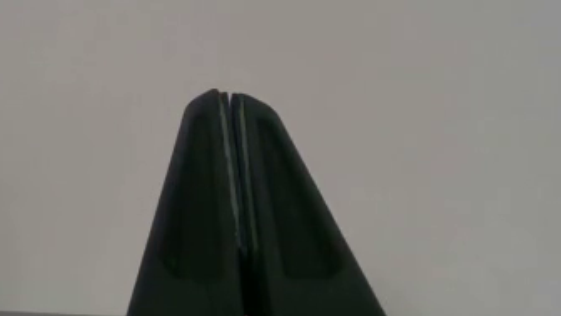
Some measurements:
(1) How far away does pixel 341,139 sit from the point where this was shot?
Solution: 0.345 meters.
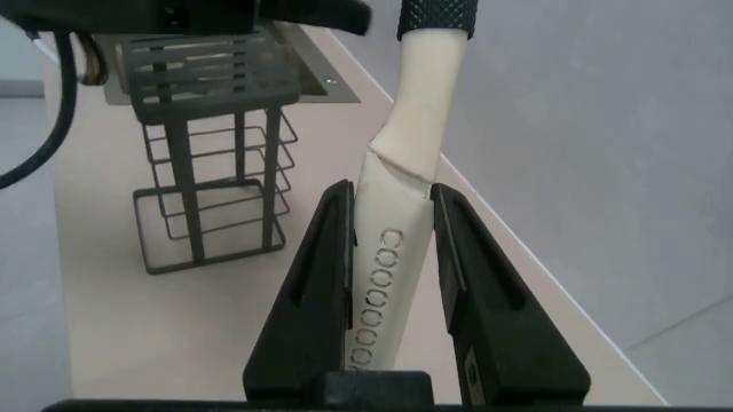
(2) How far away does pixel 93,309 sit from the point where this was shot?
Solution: 0.362 meters.
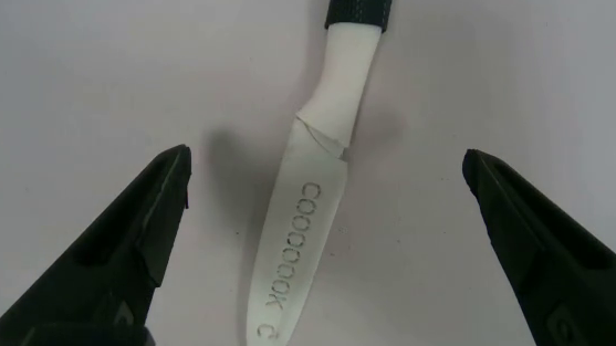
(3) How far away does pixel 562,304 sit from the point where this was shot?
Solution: 0.078 meters.
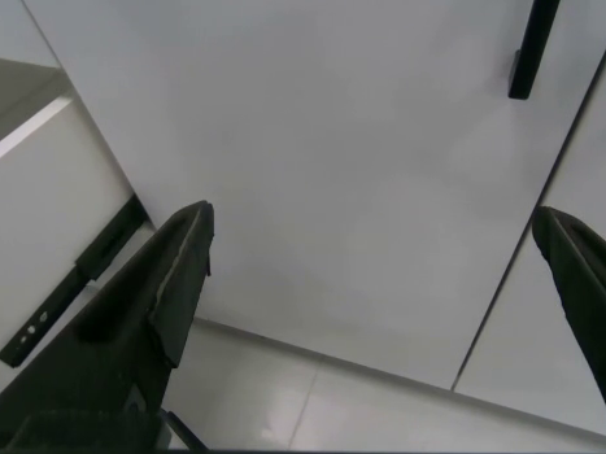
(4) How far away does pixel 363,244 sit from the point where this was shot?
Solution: 0.405 meters.
